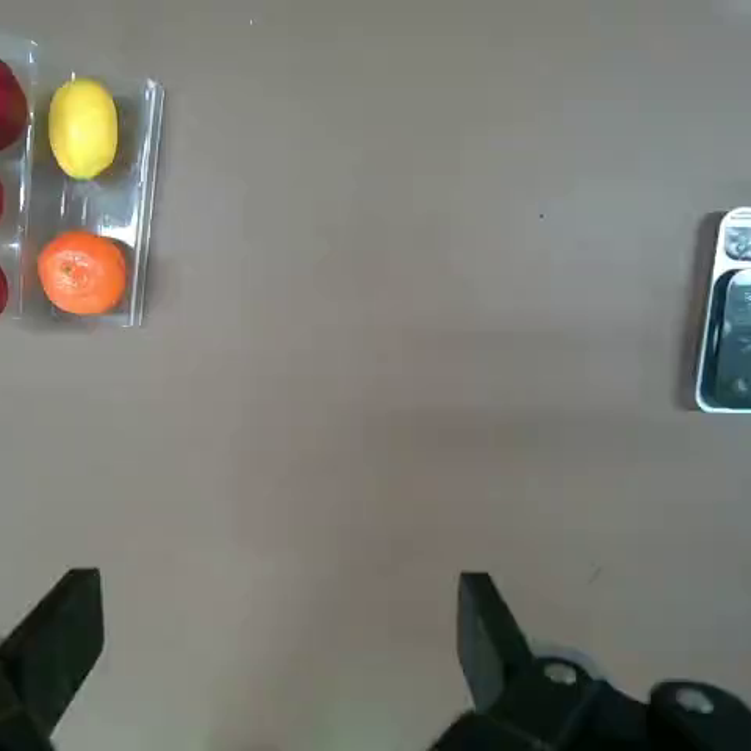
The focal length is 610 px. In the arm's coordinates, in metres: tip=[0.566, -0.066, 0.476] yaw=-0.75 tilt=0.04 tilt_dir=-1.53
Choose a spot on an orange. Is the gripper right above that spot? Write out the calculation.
Orange: at (82, 273)
Where the gripper would land: (303, 362)
Offset right in the picture ≈ -0.189 m
Offset up in the picture ≈ 0.090 m
Picture right, in the arm's axes = (cos(yaw), sin(yaw)) = (cos(-0.75), sin(-0.75)) = (0.732, -0.682)
Picture up, in the arm's axes = (-sin(yaw), cos(yaw)) = (0.682, 0.732)
Move = offset right · picture right + offset up · picture up = -0.189 · (0.732, -0.682) + 0.090 · (0.682, 0.732) = (-0.077, 0.195) m
New position = tip + move = (0.566, -0.066) + (-0.077, 0.195) = (0.489, 0.129) m
Length of the move = √((-0.077)² + 0.195²) = 0.210 m
Lined up (within 0.02 m)? 0.210 ≥ 0.02, so no
